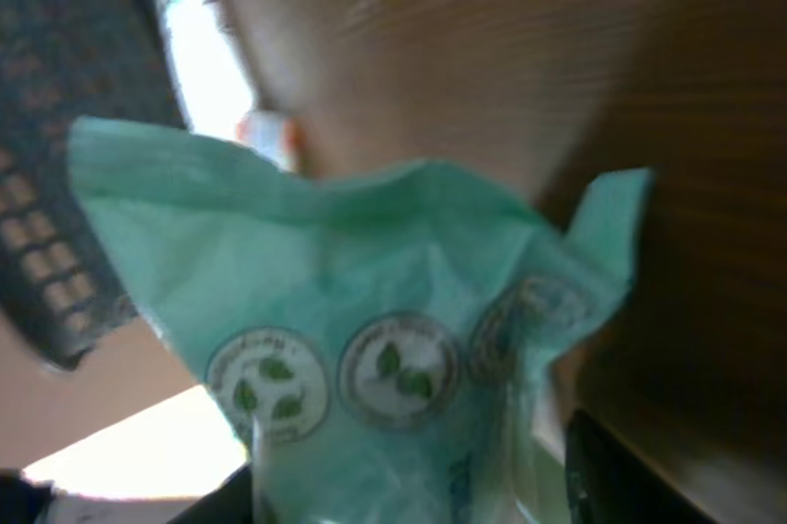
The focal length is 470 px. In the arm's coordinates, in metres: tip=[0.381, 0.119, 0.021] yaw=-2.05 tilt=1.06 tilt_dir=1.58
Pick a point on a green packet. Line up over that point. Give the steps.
Green packet: pixel (369, 303)
Spot straight below the gripper: (563, 357)
Gap right in the image ≈ -0.008 m
Gap up in the image ≈ 0.041 m
Image right, in the arm's axes = (cos(yaw), sin(yaw)) = (cos(-2.05), sin(-2.05)) = (-0.461, -0.887)
Image up, in the arm's axes = (-sin(yaw), cos(yaw)) = (0.887, -0.461)
Move = gap right * image right + gap up * image up = -0.008 * (-0.461, -0.887) + 0.041 * (0.887, -0.461) = (0.040, -0.012) m
Goal = tip + move = (0.381, 0.119) + (0.040, -0.012) = (0.421, 0.107) m
Distance to move = sqrt(0.040^2 + (-0.012)^2) = 0.042 m
Lined up before moving (within 0.02 m)? 0.042 >= 0.02, so no
